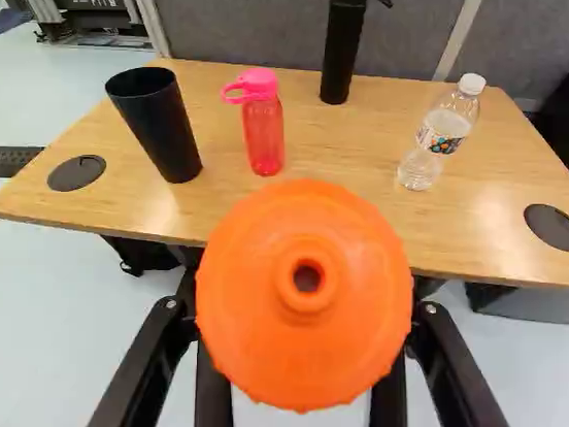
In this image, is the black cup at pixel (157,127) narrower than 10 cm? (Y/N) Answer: Y.
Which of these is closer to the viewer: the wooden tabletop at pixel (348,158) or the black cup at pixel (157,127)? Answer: black cup
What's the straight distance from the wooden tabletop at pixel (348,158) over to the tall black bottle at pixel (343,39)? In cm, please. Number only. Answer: 25.1
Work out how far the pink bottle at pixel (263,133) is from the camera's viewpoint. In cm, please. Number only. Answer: 38.3
